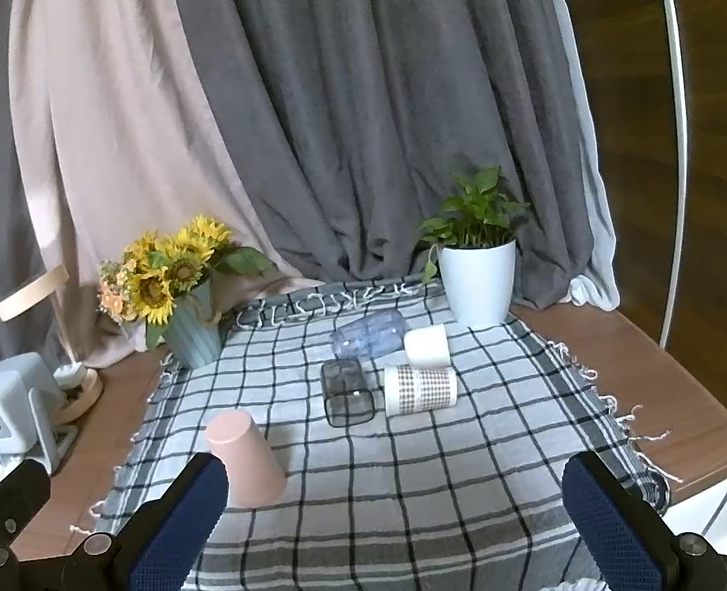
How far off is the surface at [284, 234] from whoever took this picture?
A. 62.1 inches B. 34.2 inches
B
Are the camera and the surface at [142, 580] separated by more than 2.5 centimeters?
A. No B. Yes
B
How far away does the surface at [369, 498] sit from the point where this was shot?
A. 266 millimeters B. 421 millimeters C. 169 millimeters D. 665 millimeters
B
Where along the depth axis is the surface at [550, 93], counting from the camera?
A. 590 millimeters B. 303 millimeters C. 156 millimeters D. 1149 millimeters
A
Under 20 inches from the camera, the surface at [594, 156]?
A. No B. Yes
A
